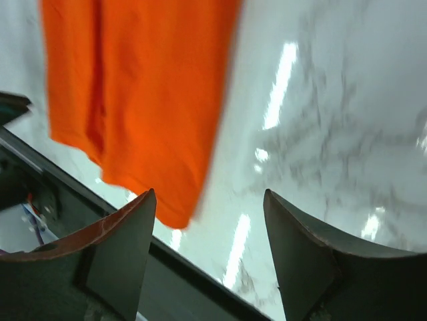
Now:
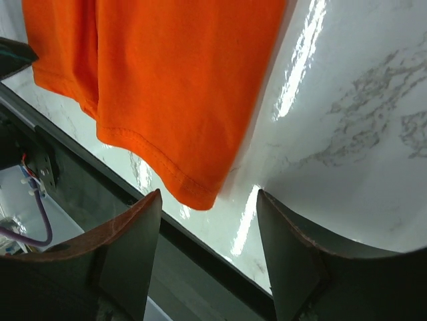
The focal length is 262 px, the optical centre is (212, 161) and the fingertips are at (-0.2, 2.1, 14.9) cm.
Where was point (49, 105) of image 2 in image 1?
[59, 155]
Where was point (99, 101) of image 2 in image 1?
[104, 152]
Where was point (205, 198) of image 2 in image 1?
[182, 220]
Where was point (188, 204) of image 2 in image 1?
[170, 224]
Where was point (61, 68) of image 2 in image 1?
[73, 127]
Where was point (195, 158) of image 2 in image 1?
[173, 194]
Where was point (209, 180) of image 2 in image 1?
[184, 208]
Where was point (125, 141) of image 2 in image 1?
[123, 181]
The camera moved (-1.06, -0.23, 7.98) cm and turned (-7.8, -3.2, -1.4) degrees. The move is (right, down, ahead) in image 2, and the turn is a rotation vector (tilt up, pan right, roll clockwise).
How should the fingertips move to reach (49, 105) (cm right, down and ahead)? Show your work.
In image 1: (59, 155)
Lens distortion: small
Without the rotation = (59, 155) rotated by (7.8, 3.2, 1.4) degrees = (77, 116)
Parallax in x = 77 − 49 = 28 px
Pixels from centre = 77 − 212 = -135 px
Depth = (focal length × move right − pixels from centre × move ahead) / parallax = (262 × (-1.06) − (-135) × 7.98) / 28 = (-277.72 − (-1077.3)) / 28 = 799.58 / 28 = 28.6 cm
Right of the camera ≈ -18.0 cm
Down from the camera ≈ -6.1 cm
From the fingertips = (right, down, depth) − fingertips = (-18.0, -6.1, 28.6) − (-0.2, 2.1, 14.9) = (-17.8, -8.2, 13.7) cm
Would the fingertips close on that exact spot? no
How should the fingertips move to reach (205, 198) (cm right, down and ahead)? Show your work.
In image 1: (182, 220)
Lens distortion: small
Without the rotation = (182, 220) rotated by (7.8, 3.2, 1.4) degrees = (196, 183)
Parallax in y = 183 − 198 = -15 px
Pixels from centre = 183 − 161 = 22 px
Depth = (focal length × move down − pixels from centre × move ahead) / parallax = (262 × (-0.23) − 22 × 7.98) / (-15) = (-60.26 − 175.56) / (-15) = -235.82 / (-15) = 15.7 cm
Right of the camera = (x − centre x) × depth / focal length = (205 − 212) × 15.7 / 262 = -0.4 cm
Down from the camera = (y − centre y) × depth / focal length = (198 − 161) × 15.7 / 262 = 2.2 cm
From the fingertips = (right, down, depth) − fingertips = (-0.4, 2.2, 15.7) − (-0.2, 2.1, 14.9) = (-0.2, 0.1, 0.8) cm
Would the fingertips close on that exact spot? yes
